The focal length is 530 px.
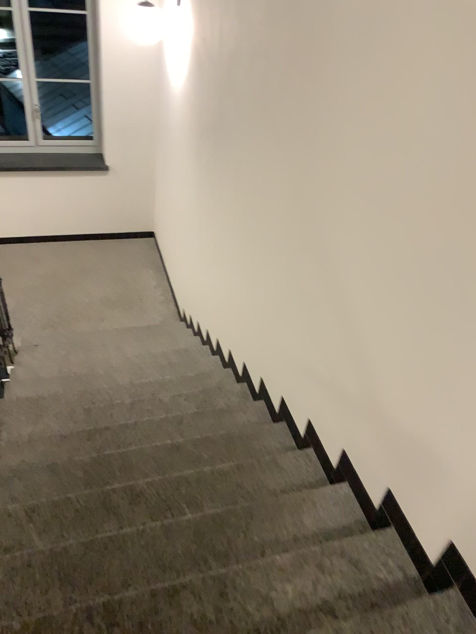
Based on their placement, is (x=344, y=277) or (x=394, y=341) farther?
(x=344, y=277)

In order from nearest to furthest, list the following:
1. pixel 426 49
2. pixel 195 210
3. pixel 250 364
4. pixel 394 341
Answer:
pixel 426 49 → pixel 394 341 → pixel 250 364 → pixel 195 210

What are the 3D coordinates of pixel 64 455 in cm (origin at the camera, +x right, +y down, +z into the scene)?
(-88, 74, 268)

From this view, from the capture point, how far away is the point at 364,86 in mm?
1880

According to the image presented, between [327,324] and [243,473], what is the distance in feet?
2.60

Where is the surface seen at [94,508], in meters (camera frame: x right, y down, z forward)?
(-0.60, 0.82, 2.20)

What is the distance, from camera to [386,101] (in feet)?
5.78

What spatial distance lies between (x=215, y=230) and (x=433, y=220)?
99.3 inches

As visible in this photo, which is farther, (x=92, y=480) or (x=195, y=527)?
(x=92, y=480)

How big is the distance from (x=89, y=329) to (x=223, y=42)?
108 inches

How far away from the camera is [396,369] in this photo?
1.86 meters

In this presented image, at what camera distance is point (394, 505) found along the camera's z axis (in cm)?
193

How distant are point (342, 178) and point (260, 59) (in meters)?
1.12

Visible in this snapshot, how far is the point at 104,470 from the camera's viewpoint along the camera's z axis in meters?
2.49

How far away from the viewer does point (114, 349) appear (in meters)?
4.42

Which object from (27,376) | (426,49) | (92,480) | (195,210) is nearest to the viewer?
(426,49)

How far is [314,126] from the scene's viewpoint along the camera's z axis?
226 centimetres

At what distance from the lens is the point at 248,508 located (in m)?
2.18

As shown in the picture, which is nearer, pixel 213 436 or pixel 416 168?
pixel 416 168

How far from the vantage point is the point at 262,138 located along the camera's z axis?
2.88 metres

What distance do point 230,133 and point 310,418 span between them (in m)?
1.93

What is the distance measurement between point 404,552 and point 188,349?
2822 millimetres

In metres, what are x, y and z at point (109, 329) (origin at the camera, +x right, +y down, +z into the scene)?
(-1.20, 0.18, 4.93)
